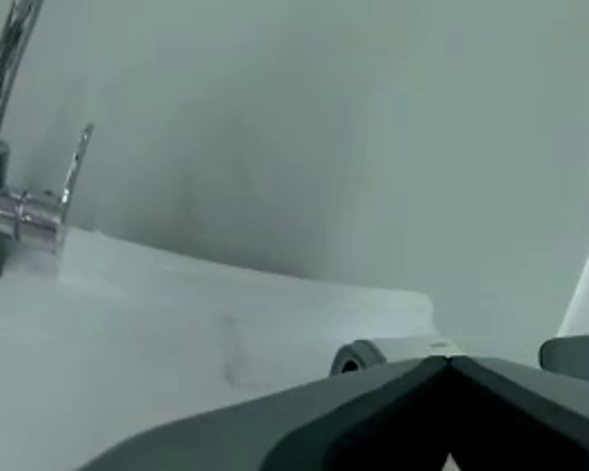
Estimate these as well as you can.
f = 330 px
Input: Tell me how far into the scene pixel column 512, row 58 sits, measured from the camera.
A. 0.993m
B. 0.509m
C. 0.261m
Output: B
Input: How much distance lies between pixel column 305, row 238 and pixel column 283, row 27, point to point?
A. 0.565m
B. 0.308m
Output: B
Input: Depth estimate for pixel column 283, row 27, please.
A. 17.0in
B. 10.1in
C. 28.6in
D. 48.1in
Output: A
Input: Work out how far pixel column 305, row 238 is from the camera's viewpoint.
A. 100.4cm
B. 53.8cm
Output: B
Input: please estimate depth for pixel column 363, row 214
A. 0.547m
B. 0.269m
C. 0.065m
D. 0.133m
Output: A
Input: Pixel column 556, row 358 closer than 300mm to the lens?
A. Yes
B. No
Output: A
